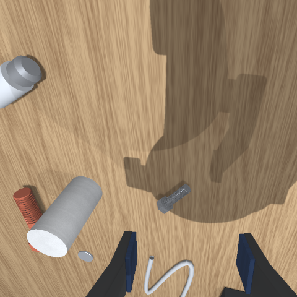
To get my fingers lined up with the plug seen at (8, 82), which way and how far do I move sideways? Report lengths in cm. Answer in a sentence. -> To be in line with the plug seen at (8, 82), the fingertips should slide 11.4 cm left.
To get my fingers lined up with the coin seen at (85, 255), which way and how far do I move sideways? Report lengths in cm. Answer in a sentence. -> To be in line with the coin seen at (85, 255), the fingertips should slide 11.4 cm left.
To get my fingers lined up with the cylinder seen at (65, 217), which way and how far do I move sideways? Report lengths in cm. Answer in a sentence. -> To be in line with the cylinder seen at (65, 217), the fingertips should slide 9.0 cm left.
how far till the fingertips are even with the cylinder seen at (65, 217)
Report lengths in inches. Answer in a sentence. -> Along the gripper's pointing direction, the cylinder seen at (65, 217) lies ahead of the fingertips by 1.8 in.
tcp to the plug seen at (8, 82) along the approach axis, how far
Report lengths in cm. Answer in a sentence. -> Along the gripper's pointing direction, the plug seen at (8, 82) lies ahead of the fingertips by 4.7 cm.
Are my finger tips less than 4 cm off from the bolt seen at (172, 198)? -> No
